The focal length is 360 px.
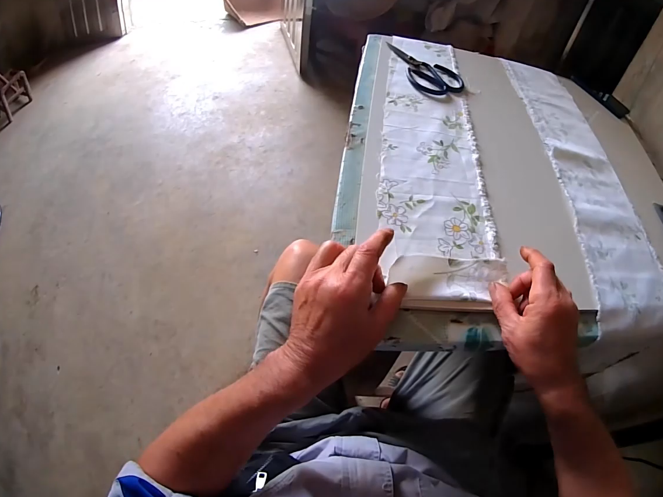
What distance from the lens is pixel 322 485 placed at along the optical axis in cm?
29.4

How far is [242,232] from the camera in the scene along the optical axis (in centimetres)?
115.5

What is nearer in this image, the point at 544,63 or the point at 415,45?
the point at 415,45

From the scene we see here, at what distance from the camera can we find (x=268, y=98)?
5.053 ft

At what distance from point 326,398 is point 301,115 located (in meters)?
1.239

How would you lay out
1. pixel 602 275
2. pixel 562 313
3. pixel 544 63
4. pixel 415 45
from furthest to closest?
pixel 544 63, pixel 415 45, pixel 602 275, pixel 562 313

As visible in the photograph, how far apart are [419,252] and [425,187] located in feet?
0.324

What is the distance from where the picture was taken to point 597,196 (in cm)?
43.9

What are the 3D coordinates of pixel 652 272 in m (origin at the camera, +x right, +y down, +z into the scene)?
(0.453, 0.045, 0.364)

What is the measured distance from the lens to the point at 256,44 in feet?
5.882

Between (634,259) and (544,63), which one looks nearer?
(634,259)

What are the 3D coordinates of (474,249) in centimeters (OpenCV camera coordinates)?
(16.3, 0.2, 38.9)

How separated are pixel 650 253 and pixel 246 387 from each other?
570 mm

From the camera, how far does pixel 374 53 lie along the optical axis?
627 mm

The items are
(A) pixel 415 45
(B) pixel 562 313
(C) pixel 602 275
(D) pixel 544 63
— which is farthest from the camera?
(D) pixel 544 63

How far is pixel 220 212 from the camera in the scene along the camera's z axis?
120.2 centimetres

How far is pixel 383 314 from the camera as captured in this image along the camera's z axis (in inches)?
12.87

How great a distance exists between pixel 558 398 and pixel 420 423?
252 mm

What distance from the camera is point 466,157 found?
0.467 meters

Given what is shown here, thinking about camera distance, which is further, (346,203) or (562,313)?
(346,203)

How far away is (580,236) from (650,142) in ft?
1.880

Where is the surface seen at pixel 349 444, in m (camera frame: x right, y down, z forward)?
(0.006, 0.239, 0.397)

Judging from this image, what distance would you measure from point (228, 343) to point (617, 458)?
3.091 ft
